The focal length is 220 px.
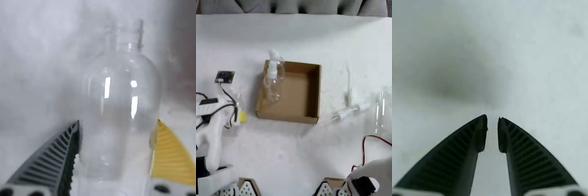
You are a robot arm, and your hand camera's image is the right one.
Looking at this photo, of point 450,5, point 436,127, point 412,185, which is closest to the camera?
point 412,185

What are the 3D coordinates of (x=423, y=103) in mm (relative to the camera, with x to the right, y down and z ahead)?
(-42, 4, 147)

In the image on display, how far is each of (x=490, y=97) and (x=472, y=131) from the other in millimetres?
27

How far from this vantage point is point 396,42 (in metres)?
0.131

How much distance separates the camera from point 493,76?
0.132 meters

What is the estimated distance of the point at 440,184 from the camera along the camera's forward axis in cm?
8.6

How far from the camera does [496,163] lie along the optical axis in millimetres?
162

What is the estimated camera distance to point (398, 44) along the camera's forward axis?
0.431 feet

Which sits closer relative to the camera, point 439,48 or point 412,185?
point 412,185

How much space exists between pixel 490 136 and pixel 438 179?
6.8cm

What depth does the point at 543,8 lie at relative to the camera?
0.113m

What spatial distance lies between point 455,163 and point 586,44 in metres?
0.090

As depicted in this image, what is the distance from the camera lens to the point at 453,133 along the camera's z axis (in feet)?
0.384

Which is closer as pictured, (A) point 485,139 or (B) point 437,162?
(B) point 437,162

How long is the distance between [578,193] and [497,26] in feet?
0.287

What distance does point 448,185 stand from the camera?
0.282 feet

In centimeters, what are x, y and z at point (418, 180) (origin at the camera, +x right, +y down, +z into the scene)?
(-2.7, 3.1, 8.7)

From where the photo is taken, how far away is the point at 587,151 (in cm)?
14.7

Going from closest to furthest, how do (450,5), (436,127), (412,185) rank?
(412,185)
(450,5)
(436,127)

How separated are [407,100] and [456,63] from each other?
43 mm

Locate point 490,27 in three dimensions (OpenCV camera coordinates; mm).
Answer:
(0, -38, 120)

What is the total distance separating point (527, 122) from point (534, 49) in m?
0.047
